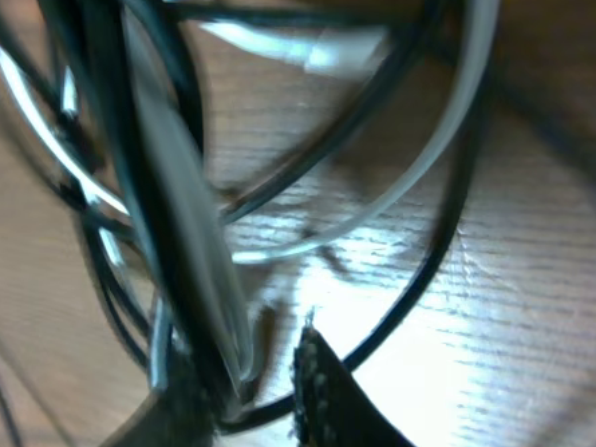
How far off is pixel (393, 47) from whoever took this picture? I need it in mm. No need to be exact.
Maybe 112 mm.
What's the depth of pixel (18, 336) in this frame? I need it in mm. No need to be exact.
Pixel (18, 336) sits about 200 mm away.
How far from the camera would you say pixel (8, 376) is? I need it in mm. No need to be exact.
It's 213 mm away.
What's the distance from my viewpoint to pixel (472, 133)? I need it in mm. No need to be exact.
114 mm or so.
Say how far pixel (8, 376) is from pixel (393, 47). I need it in mm. No need to be exact.
roughly 239 mm
Let me know the depth of pixel (265, 241). I need it in mm. No need to be exact.
Estimated at 142 mm.
What distance is pixel (371, 162) from the camera at? I need it in mm. No need to be exact.
Somewhere near 124 mm.
how far away is pixel (386, 58) from the camera in this shot
I need it in mm. No need to be exact.
It's roughly 114 mm from the lens.
